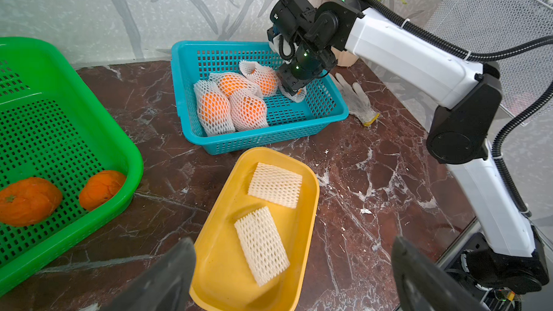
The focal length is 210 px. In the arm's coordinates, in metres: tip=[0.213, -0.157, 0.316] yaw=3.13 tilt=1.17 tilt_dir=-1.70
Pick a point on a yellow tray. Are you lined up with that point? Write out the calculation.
Yellow tray: pixel (224, 291)
Spot straight below the gripper: (238, 292)
Gap right in the image ≈ -0.021 m
Gap up in the image ≈ 0.001 m
Image right, in the arm's axes = (cos(yaw), sin(yaw)) = (cos(3.13), sin(3.13)) = (-1.000, 0.012)
Image up, in the arm's axes = (-sin(yaw), cos(yaw)) = (-0.012, -1.000)
Move = gap right · image right + gap up · image up = -0.021 · (-1.000, 0.012) + 0.001 · (-0.012, -1.000) = (0.021, -0.001) m
Target = tip + move = (0.213, -0.157) + (0.021, -0.001) = (0.234, -0.158) m
Length of the move = √(0.021² + (-0.001)²) = 0.021 m
Lined up (within 0.02 m)? 0.021 ≥ 0.02, so no
